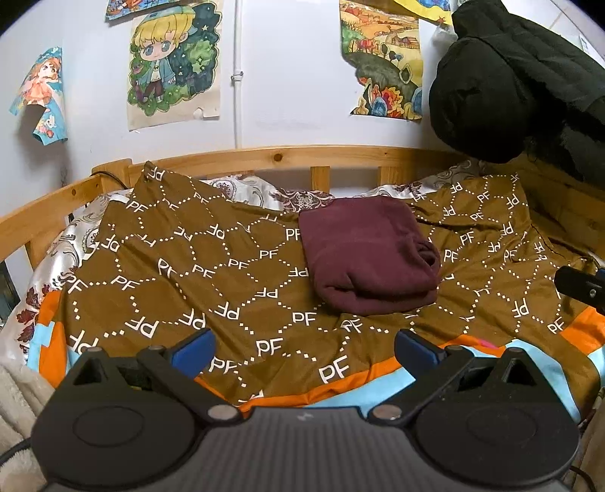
Let me know the depth of the spot at pixel (x=518, y=153).
A. 19 inches
B. 10 inches
C. 5 inches
D. 36 inches
Answer:
A
Of the two, the headboard at (x=288, y=157) and the brown PF-print blanket at (x=189, y=265), which one is farther back?
A. the headboard
B. the brown PF-print blanket
Answer:
A
am i right that the spot at pixel (x=304, y=393) is further from camera than the spot at pixel (x=300, y=126)
A. Yes
B. No
Answer:
B
How far is the spot at pixel (x=70, y=347) from where the picture was taken?
A. 7 inches
B. 5 inches
Answer:
A
Is the spot at pixel (x=402, y=49) in excess of 60 inches from the lens?
A. Yes
B. No
Answer:
B
